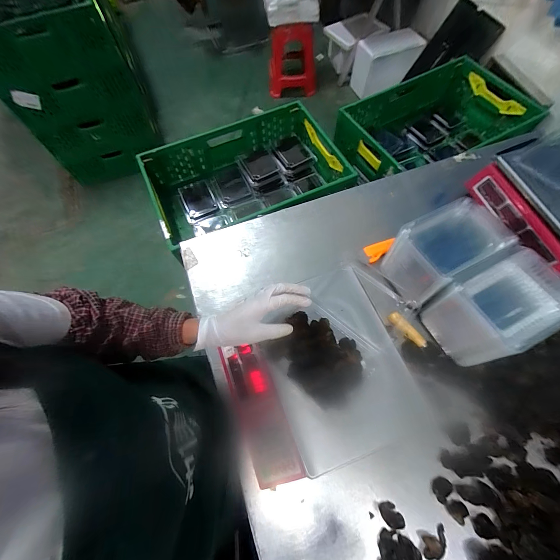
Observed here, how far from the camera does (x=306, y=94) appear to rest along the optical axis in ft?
5.769

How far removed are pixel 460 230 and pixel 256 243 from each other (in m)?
0.442

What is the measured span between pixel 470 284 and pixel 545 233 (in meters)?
0.291

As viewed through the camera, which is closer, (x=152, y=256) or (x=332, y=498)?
(x=332, y=498)

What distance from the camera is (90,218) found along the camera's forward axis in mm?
1649

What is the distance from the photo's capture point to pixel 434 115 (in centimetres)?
115.3

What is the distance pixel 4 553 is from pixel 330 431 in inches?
14.33

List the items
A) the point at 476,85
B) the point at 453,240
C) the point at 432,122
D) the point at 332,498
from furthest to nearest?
the point at 432,122 → the point at 476,85 → the point at 453,240 → the point at 332,498

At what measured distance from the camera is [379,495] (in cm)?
46.7

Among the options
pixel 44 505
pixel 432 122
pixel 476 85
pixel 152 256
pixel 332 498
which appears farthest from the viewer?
pixel 152 256

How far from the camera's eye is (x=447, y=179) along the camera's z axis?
72.2 cm

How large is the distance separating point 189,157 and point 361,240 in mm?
658

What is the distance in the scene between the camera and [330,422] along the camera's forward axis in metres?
0.421

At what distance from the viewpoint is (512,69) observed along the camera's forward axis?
4.910ft

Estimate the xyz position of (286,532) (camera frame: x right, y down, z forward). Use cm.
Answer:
(1.1, 42.9, 45.4)

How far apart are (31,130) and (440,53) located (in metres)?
2.595

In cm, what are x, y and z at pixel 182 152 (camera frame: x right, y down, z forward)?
(-32.5, -42.8, 89.3)

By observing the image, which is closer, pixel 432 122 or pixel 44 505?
pixel 44 505

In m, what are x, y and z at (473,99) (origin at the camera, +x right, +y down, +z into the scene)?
(0.755, -0.707, 1.043)

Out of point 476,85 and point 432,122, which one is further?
point 432,122

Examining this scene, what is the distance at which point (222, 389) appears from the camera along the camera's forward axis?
0.540m

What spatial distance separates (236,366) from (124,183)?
1592mm

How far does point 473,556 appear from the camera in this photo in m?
0.436
